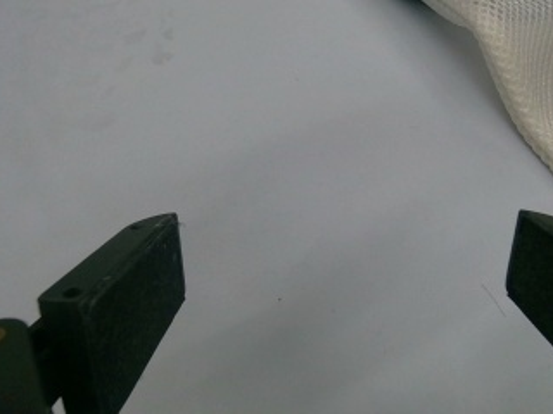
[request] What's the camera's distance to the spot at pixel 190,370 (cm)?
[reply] Approximately 13.9 centimeters
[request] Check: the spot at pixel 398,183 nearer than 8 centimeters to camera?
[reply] No
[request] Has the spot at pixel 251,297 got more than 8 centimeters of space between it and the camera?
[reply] Yes
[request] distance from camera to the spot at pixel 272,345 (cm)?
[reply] Approximately 13.9 centimeters
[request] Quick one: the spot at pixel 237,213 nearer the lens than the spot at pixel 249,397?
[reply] No
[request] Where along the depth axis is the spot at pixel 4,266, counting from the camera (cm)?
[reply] Approximately 17.2 centimeters
